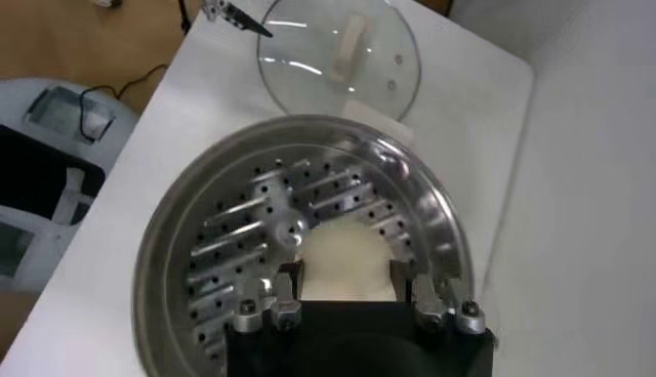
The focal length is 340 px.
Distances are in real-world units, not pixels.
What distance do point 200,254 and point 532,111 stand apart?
0.641 metres

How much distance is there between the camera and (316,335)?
140mm

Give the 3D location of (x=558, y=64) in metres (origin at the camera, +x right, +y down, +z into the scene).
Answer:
(0.425, -0.241, 0.632)

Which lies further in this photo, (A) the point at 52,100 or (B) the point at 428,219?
(A) the point at 52,100

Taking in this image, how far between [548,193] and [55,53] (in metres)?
1.567

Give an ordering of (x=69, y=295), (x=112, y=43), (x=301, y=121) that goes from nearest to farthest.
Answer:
1. (x=301, y=121)
2. (x=69, y=295)
3. (x=112, y=43)

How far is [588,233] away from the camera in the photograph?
42.6 centimetres

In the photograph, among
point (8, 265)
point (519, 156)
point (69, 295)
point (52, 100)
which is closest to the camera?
point (69, 295)

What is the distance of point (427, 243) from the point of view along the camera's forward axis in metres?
0.363

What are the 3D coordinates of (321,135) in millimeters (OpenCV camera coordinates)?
(-11, -58, 347)

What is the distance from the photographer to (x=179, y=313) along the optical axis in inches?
12.41

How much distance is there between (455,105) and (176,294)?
0.544 metres

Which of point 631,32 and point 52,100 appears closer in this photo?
point 631,32

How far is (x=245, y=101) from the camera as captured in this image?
536 millimetres

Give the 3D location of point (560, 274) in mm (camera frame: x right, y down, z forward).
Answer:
(299, 107, 441)

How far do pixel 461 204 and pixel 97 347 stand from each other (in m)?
0.576

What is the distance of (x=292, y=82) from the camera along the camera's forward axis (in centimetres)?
55.5

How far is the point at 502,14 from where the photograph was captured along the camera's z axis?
0.979 metres

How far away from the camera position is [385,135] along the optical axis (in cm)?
33.5

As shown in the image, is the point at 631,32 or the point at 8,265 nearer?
the point at 631,32

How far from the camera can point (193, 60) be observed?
1.740 feet

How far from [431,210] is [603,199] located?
0.252m

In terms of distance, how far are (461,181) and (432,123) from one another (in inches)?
4.55
